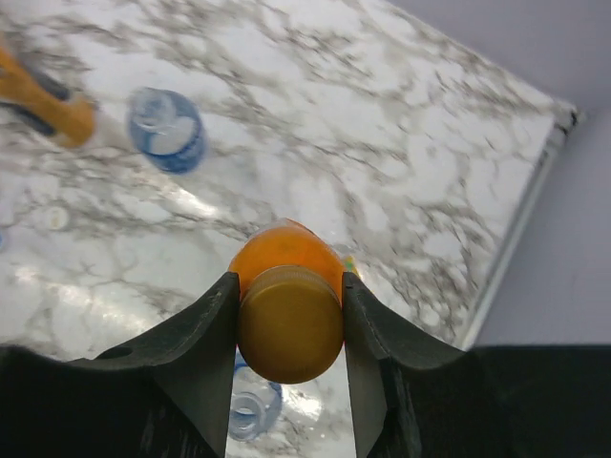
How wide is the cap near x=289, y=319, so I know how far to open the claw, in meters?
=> Approx. 0.035 meters
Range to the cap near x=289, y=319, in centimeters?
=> Approx. 12.5 centimeters
